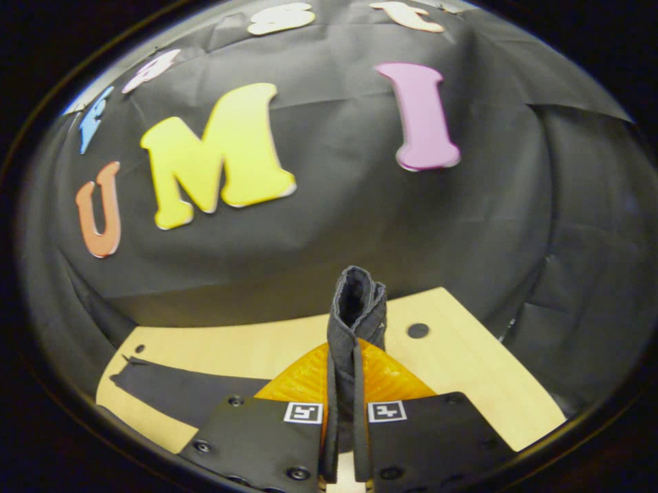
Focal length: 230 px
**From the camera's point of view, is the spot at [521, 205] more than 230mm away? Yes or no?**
yes

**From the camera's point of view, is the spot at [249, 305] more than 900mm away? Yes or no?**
no

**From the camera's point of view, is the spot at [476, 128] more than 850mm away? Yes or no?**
no

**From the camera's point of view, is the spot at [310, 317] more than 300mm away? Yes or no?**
yes

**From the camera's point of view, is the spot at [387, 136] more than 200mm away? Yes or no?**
yes

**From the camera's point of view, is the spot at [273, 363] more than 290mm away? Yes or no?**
yes

